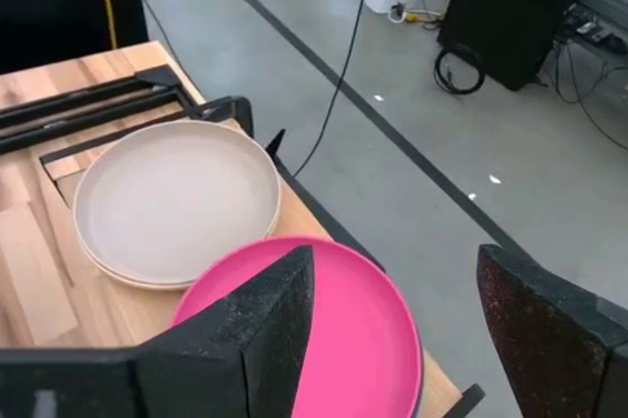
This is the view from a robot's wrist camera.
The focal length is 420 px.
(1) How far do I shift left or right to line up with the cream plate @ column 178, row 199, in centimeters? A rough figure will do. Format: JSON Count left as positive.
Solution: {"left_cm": 21}
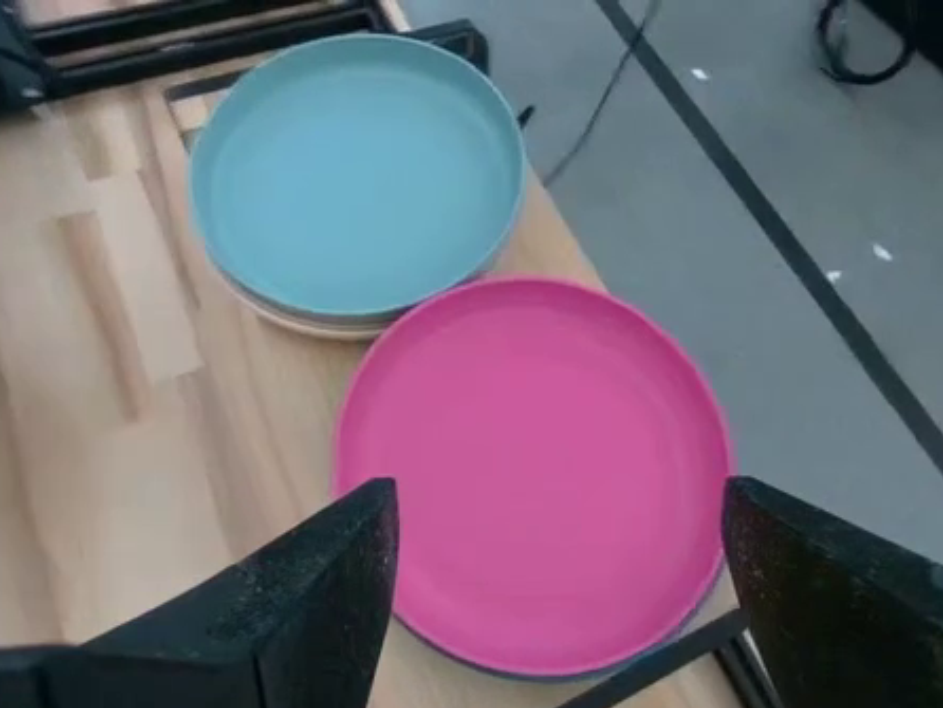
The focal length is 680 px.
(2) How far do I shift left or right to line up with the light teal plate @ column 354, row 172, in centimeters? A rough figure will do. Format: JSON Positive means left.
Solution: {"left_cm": 10}
